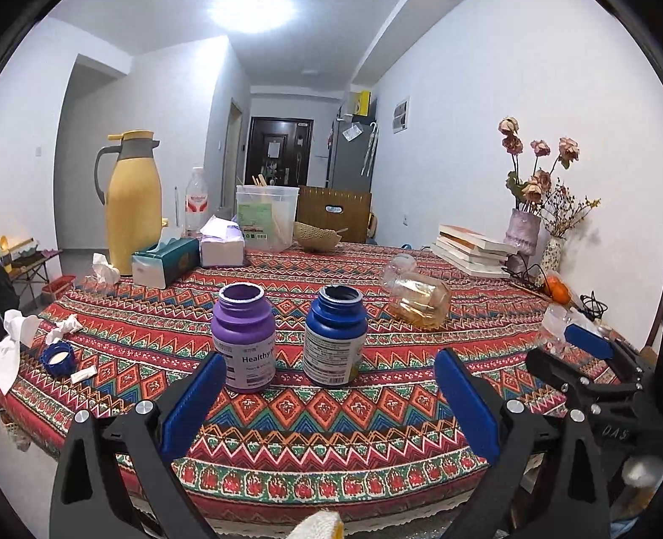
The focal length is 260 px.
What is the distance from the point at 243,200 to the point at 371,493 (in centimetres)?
67.4

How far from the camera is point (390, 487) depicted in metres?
0.144

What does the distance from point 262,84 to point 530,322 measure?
496.8 centimetres

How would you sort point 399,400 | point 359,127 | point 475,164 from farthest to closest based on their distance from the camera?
1. point 359,127
2. point 475,164
3. point 399,400

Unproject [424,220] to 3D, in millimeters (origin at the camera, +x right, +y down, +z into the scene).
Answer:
(691, -370, 1831)

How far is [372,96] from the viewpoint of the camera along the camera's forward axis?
317.0 cm

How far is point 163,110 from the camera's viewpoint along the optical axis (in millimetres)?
2043

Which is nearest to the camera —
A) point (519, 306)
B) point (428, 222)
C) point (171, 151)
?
point (519, 306)

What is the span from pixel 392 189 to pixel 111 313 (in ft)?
8.356

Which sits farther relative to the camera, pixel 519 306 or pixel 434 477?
pixel 519 306

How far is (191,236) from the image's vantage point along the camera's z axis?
600 mm

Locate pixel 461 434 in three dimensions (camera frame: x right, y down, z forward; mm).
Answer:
(129, 160, 193)

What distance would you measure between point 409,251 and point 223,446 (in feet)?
2.735

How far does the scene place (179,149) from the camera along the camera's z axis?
7.425ft

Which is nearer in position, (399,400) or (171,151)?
(399,400)

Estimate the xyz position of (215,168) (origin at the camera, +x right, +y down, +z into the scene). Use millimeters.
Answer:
(-1451, -1284, 2863)

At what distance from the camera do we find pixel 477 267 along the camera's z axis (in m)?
0.717

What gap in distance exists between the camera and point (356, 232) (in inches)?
54.43

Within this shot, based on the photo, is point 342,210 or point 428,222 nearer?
point 342,210

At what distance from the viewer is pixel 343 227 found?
4.505 feet

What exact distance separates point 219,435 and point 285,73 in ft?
14.757

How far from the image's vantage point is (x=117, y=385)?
18.5cm

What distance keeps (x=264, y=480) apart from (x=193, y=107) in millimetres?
3129
